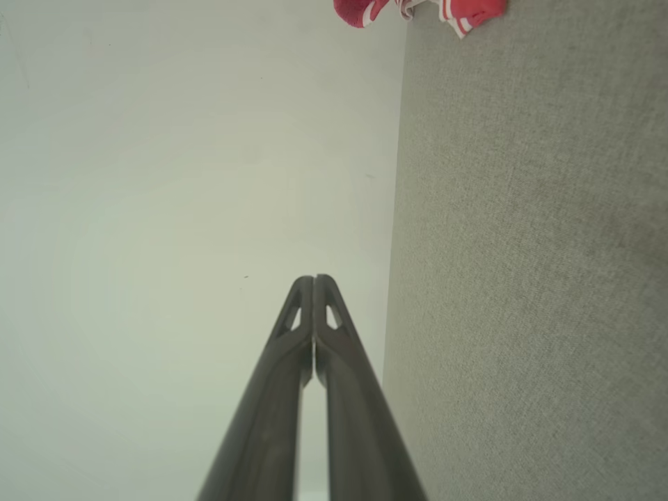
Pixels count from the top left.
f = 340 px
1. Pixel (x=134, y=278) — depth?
That's 64.0 centimetres.
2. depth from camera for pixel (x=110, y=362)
Pixel (x=110, y=362) sits about 68.3 centimetres away.
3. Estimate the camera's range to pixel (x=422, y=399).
The depth is 35.0 centimetres.
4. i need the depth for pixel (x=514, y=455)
The depth is 20.2 centimetres.
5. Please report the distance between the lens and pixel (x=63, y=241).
I'd say 59.6 centimetres.
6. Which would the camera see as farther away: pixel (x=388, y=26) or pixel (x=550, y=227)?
It's pixel (x=388, y=26).
